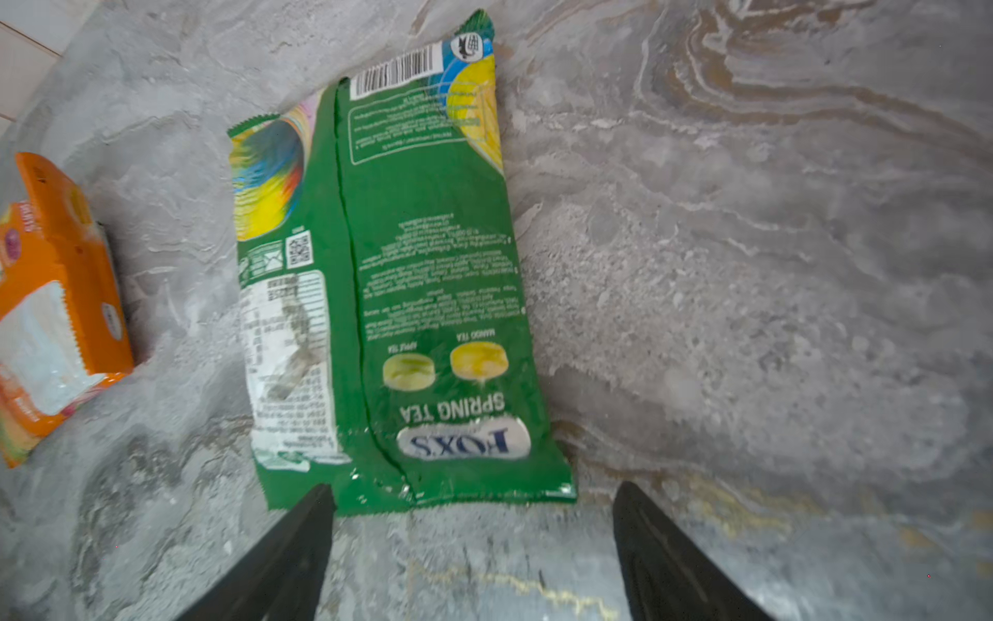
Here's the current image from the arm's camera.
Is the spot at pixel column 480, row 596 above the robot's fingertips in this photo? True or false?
False.
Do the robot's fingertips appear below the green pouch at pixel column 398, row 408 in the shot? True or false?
True.
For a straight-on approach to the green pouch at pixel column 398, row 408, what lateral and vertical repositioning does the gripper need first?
2.7 centimeters to the left; 0.9 centimeters up.
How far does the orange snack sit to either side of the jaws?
22.7 centimeters to the left.
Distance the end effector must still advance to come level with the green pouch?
2.5 centimeters.
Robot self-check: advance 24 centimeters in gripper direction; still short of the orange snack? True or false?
False.
